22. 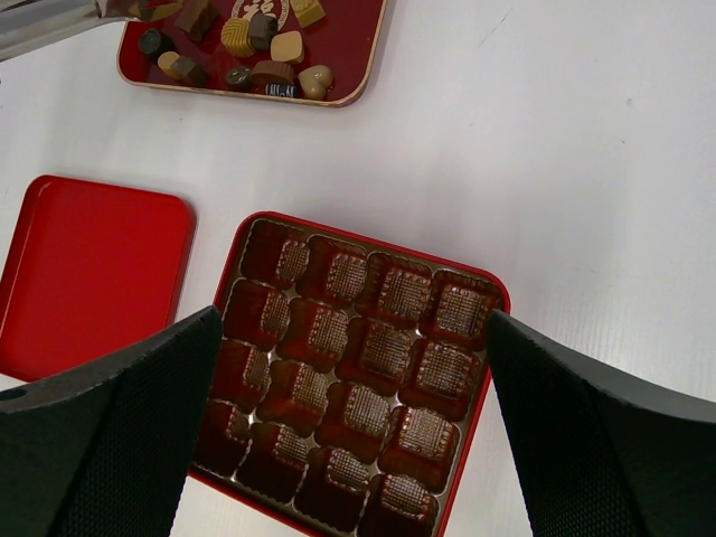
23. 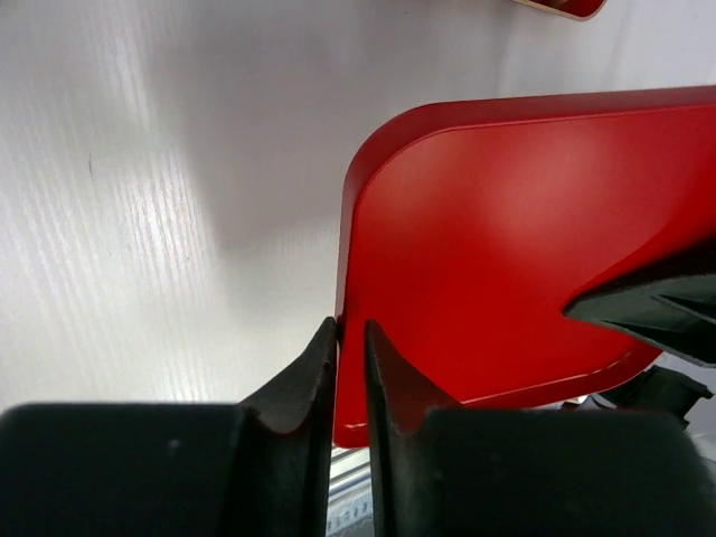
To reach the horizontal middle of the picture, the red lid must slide left.
